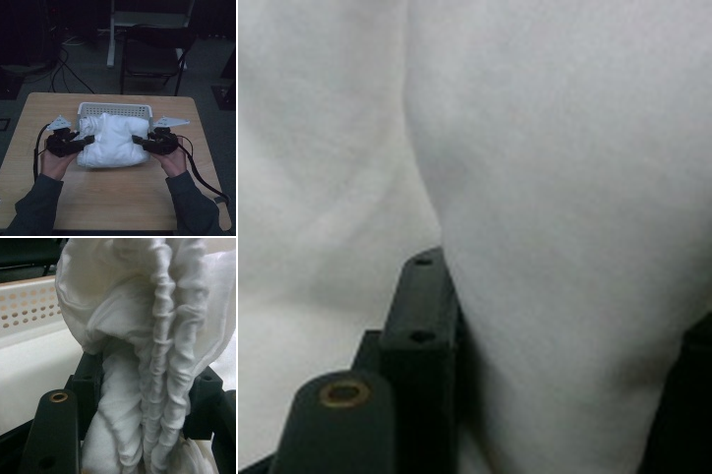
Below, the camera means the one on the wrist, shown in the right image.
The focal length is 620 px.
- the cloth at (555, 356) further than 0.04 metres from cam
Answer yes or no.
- yes
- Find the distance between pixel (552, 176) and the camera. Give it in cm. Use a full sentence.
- From where the picture was taken, pixel (552, 176) is about 6.3 centimetres away.
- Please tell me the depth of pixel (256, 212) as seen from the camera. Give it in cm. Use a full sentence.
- Pixel (256, 212) sits 9.7 centimetres from the camera.
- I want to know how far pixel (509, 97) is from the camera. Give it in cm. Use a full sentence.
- In camera coordinates, pixel (509, 97) has a depth of 6.7 centimetres.
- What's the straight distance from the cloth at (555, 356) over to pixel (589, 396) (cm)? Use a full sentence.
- Between the cloth at (555, 356) and pixel (589, 396), the distance is 0.6 centimetres.
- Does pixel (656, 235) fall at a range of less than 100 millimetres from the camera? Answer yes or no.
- yes
